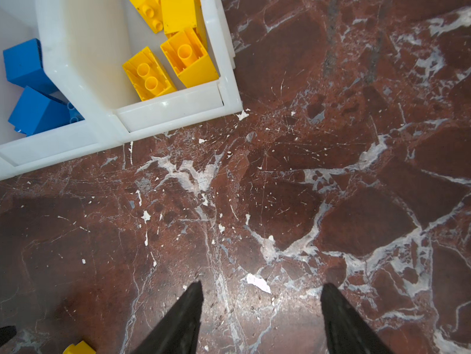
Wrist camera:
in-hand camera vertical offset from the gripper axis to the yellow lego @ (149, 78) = 8.1 cm up
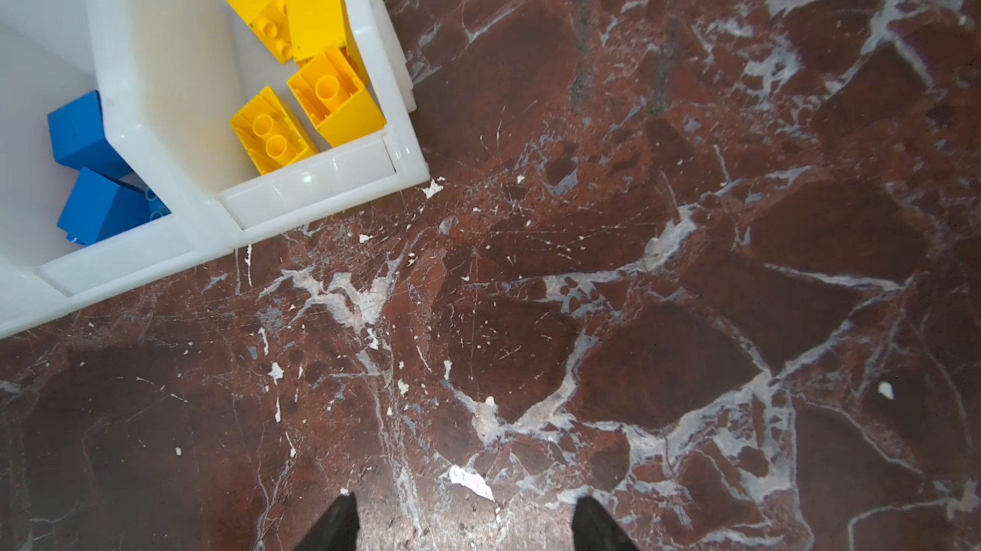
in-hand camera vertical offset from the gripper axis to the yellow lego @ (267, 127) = 7.8 cm up
